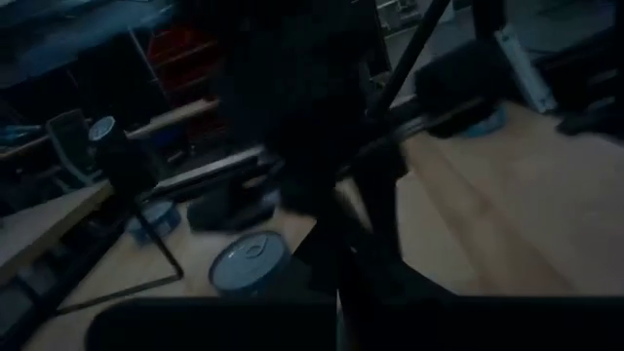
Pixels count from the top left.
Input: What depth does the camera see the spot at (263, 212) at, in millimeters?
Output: Around 192 mm.
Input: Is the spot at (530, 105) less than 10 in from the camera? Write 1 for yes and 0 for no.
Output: 0
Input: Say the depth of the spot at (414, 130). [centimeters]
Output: Its depth is about 17.3 cm.
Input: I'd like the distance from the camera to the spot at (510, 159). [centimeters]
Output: I'd estimate 36.5 cm.
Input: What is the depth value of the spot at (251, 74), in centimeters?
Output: 13.6 cm from the camera.
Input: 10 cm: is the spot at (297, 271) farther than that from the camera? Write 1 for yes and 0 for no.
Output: 0
